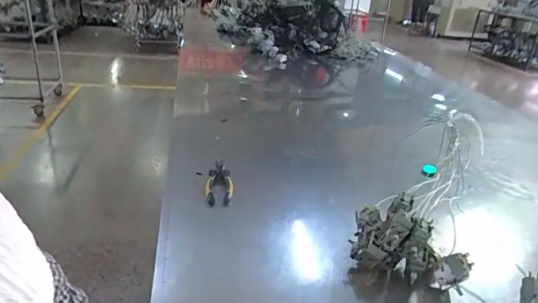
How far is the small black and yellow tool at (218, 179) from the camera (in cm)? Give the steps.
Opposite edges: (222, 161), (223, 205)
True size parallel to the image plane ≈ 9.0 cm
Apparent size = √((223 - 222)² + (205 - 161)²) = 44 px
Focal length ≈ 400 px
Distance from the camera = focal length × true size / apparent size = 400 × 9.0 / 44 = 81.8 cm
